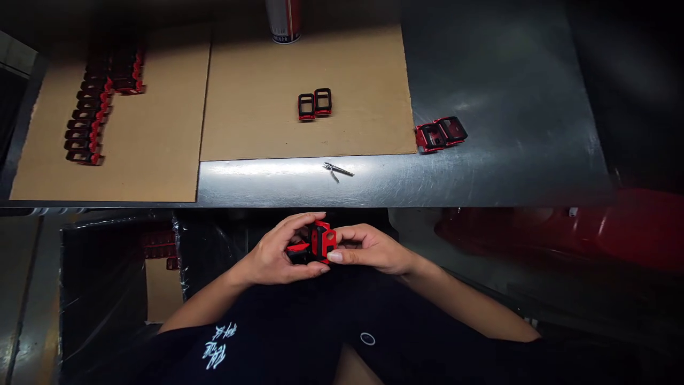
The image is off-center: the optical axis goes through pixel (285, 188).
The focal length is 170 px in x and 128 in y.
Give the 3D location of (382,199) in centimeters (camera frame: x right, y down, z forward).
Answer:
(17.2, 2.6, 30.0)

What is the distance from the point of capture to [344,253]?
0.198 m

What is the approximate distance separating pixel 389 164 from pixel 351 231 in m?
0.186

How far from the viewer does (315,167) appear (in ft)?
1.040

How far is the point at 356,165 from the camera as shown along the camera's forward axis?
310 mm

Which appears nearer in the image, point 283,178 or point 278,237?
point 278,237

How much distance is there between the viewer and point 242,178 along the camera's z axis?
333mm

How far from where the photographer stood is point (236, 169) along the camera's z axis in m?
0.337

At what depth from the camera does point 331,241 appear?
0.208 metres

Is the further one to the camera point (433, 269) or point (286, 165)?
point (286, 165)

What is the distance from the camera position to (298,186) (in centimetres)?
31.8

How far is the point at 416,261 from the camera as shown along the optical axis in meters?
0.205

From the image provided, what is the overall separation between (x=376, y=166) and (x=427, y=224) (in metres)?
1.103

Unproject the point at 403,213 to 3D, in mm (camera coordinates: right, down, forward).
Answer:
(757, 215, 1090)

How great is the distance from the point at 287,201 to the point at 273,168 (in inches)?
3.49

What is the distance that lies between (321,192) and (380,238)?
13.6 centimetres

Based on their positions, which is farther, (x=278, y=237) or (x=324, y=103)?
(x=324, y=103)

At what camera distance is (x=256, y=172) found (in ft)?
1.082

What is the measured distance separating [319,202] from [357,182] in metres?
0.085

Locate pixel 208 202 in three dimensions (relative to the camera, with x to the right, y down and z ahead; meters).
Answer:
(-0.155, 0.037, 0.336)

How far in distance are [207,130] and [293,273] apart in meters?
0.373
